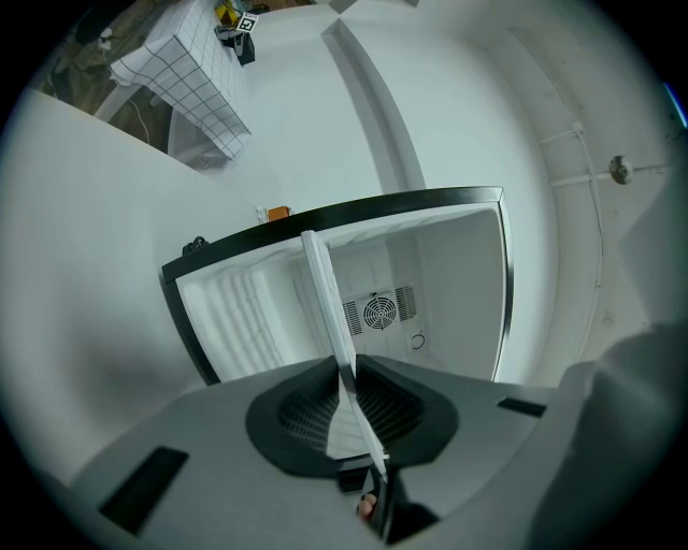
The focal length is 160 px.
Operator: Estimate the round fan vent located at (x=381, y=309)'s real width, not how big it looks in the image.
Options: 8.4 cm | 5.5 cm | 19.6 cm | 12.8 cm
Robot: 8.4 cm
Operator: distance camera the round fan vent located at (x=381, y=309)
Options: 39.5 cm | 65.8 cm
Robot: 39.5 cm
